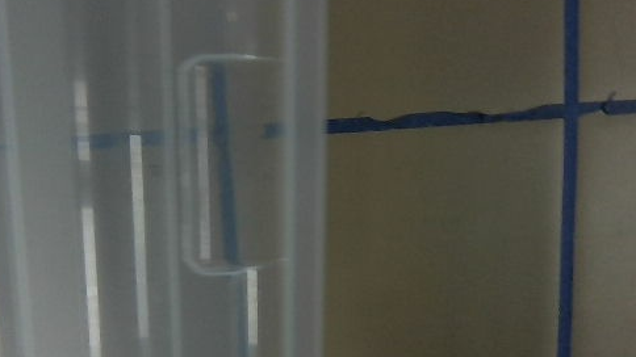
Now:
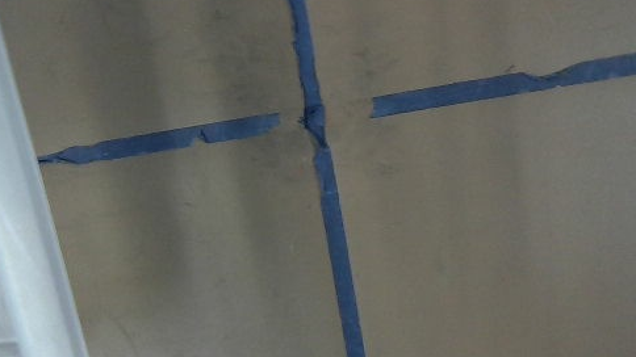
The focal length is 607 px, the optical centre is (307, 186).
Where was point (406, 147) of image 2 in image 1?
[286, 162]
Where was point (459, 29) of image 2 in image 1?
[327, 82]
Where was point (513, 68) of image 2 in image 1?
[362, 114]
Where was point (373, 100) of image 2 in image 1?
[265, 126]
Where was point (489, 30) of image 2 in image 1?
[348, 86]
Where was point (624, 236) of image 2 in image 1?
[435, 239]
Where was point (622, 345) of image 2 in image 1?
[432, 320]
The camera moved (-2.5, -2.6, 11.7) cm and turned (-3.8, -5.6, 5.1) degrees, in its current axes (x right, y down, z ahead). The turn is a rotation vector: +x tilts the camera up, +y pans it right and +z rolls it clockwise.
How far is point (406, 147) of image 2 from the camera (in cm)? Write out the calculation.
In image 1: (286, 162)
Lens distortion: small
With the camera's turn undone = (286, 162) rotated by (3.8, 5.6, -5.1) degrees = (342, 121)
Parallax in x = 342 − 406 = -64 px
Pixels from centre = 342 − 307 = 35 px
Depth = (focal length × move right − pixels from centre × move ahead) / parallax = (607 × (-2.5) − 35 × 11.7) / (-64) = (-1517.5 − 409.5) / (-64) = -1927 / (-64) = 30.1 cm
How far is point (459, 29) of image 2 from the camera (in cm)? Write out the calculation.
In image 1: (327, 82)
Lens distortion: small
With the camera's turn undone = (327, 82) rotated by (3.8, 5.6, -5.1) degrees = (376, 35)
Parallax in x = 376 − 459 = -83 px
Pixels from centre = 376 − 307 = 69 px
Depth = (focal length × move right − pixels from centre × move ahead) / parallax = (607 × (-2.5) − 69 × 11.7) / (-83) = (-1517.5 − 807.3) / (-83) = -2324.8 / (-83) = 28.0 cm
